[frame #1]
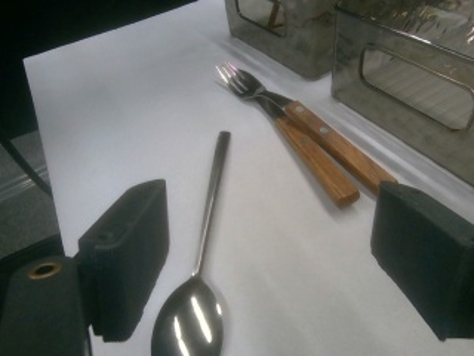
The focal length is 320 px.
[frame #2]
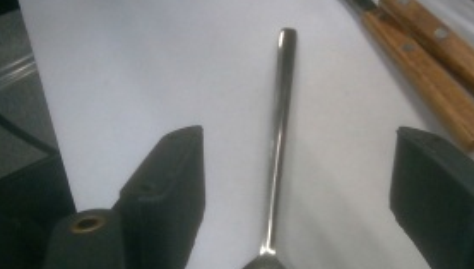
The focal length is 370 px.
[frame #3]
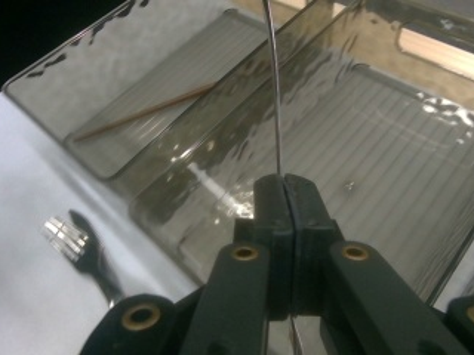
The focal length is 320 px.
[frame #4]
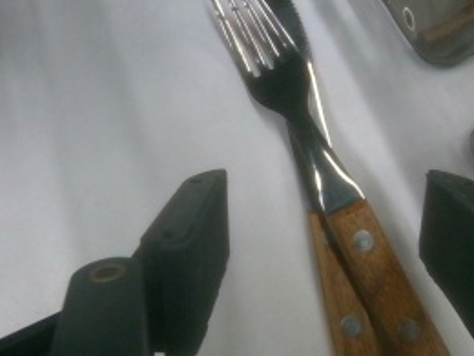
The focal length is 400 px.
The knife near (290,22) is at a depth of 16 centimeters.
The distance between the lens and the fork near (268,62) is 15 centimeters.
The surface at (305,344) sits 13 centimeters from the camera.
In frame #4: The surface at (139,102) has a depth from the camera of 17 centimeters.
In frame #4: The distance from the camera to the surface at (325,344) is 13 centimeters.
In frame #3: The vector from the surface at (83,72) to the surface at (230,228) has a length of 21 centimeters.
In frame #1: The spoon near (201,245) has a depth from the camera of 20 centimeters.
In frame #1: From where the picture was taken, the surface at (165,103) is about 31 centimeters away.
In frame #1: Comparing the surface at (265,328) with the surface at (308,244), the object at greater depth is the surface at (308,244).
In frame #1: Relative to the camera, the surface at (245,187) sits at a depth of 23 centimeters.
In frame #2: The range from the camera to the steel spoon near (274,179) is 17 centimeters.
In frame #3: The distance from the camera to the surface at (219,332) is 5 centimeters.
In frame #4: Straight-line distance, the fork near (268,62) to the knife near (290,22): 2 centimeters.
